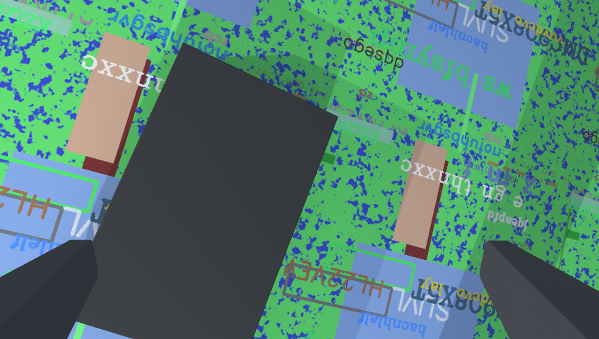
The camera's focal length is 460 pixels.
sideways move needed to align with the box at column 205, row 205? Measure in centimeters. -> left by 5.4 cm
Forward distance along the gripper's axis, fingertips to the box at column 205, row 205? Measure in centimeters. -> 16.1 cm
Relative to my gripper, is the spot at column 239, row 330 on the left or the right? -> left
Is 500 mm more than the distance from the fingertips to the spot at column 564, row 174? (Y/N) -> Y
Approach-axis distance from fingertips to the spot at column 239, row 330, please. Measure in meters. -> 0.131 m
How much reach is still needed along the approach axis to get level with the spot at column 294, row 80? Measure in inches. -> 9.8 in
